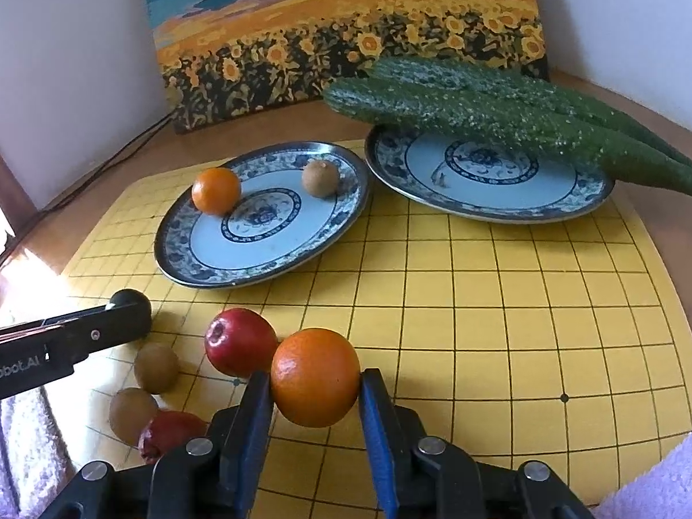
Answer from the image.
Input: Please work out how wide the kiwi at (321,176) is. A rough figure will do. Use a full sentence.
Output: The breadth of the kiwi at (321,176) is about 2 cm.
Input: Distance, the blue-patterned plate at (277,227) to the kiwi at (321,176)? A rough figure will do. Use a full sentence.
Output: Going straight from the blue-patterned plate at (277,227) to the kiwi at (321,176) covers 4 cm.
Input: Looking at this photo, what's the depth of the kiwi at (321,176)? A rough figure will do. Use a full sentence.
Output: From where the picture was taken, the kiwi at (321,176) is about 21 cm away.
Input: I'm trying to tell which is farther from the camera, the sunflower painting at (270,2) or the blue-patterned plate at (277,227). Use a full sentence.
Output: Of the sunflower painting at (270,2) and the blue-patterned plate at (277,227), the one sitting further away is the sunflower painting.
